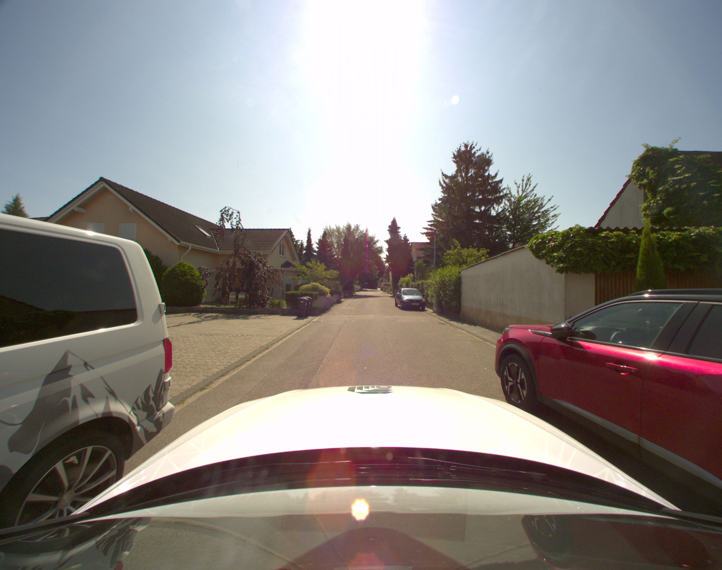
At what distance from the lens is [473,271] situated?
11111mm

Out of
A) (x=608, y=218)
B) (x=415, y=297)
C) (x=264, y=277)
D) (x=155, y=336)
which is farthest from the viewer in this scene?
(x=415, y=297)

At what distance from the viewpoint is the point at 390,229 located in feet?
150

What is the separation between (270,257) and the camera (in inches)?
860

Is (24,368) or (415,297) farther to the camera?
(415,297)

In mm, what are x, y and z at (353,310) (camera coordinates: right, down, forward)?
(-796, 1641, 16401)

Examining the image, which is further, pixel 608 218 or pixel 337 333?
pixel 608 218

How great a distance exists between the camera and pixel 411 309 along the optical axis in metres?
17.6

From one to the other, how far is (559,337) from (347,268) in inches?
1456

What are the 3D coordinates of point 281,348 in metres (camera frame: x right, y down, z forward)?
(-2.11, 1.59, 6.74)

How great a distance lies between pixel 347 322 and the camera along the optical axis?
1103 cm

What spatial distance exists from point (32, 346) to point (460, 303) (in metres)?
12.8

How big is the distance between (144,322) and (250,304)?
45.2ft

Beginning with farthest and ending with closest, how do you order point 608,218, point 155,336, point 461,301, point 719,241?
1. point 461,301
2. point 608,218
3. point 719,241
4. point 155,336

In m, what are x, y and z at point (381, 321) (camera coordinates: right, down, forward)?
(0.66, 1.58, 11.50)

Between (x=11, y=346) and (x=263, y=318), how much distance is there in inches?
460

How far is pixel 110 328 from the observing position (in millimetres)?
1793

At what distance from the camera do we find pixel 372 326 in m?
10.1

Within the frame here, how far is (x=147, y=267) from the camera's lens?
219cm

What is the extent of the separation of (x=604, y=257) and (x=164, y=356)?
23.6 ft

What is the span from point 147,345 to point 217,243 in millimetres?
22682

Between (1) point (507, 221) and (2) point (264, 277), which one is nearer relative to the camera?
(2) point (264, 277)

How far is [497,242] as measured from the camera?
28441 millimetres
